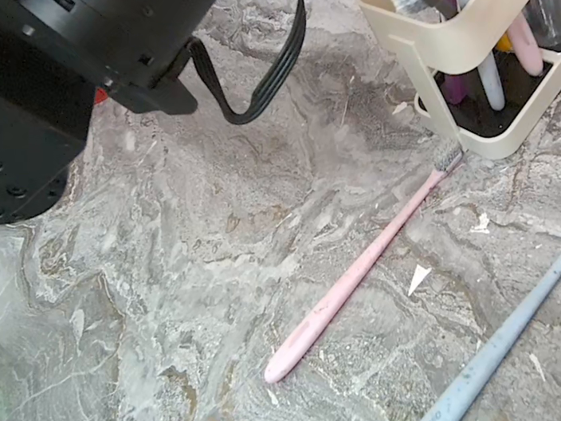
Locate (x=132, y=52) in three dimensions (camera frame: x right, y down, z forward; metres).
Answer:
(-0.046, -0.048, 0.181)

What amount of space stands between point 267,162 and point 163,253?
11.2cm

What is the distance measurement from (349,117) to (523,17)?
0.16 m

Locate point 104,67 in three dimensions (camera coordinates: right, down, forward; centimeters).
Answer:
(-5.4, -4.3, 18.1)

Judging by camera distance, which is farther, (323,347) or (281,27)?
(281,27)

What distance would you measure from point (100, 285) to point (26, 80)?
345mm

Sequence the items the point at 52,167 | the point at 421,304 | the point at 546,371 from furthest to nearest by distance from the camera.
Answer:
the point at 421,304
the point at 546,371
the point at 52,167

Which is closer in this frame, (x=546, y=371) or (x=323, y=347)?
(x=546, y=371)

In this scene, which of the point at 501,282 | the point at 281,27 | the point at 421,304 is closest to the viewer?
the point at 501,282

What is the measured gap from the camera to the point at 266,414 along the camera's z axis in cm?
34.7

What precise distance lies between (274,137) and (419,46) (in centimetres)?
21.0

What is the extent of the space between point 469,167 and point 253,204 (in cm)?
17.9

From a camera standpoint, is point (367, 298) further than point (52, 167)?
Yes

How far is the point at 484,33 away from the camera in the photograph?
25.9 centimetres

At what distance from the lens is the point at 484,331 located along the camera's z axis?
287 mm

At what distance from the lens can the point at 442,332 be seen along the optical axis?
0.988ft

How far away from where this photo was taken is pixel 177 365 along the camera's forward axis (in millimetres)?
410

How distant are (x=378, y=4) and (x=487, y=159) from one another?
118 millimetres

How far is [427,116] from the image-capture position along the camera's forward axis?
0.36 m

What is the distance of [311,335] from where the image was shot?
0.35m

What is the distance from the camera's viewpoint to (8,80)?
0.18 meters

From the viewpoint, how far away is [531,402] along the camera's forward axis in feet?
0.84

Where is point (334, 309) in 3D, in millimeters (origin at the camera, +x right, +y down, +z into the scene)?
(37, 58, 346)
